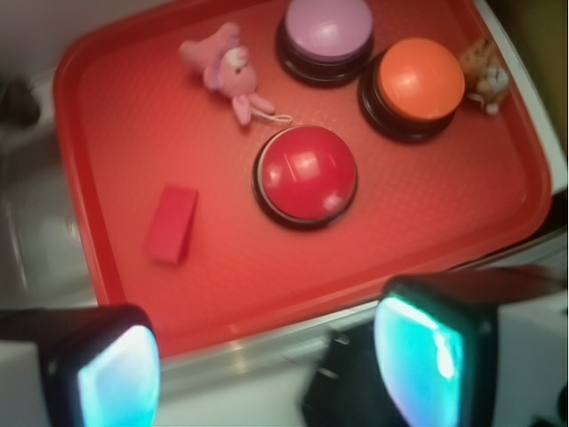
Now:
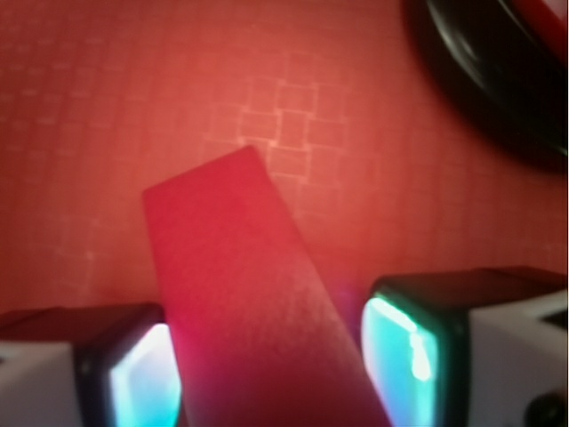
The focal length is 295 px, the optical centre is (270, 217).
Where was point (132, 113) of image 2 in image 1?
[184, 164]
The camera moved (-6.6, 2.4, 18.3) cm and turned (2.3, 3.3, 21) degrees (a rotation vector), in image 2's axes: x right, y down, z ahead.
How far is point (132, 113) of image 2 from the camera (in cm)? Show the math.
Same point in image 1: (184, 164)
Lens distortion: small
Without the rotation = (184, 164) rotated by (-2.3, -3.3, -21) degrees = (155, 213)
Parallax in y = 213 - 113 = 100 px
Pixels from centre = 213 - 217 = -4 px
Depth = (focal length * move down - pixels from centre * move ahead) / parallax = (295 * 2.4 - (-4) * 18.3) / 100 = (708 - (-73.2)) / 100 = 781.2 / 100 = 7.8 cm
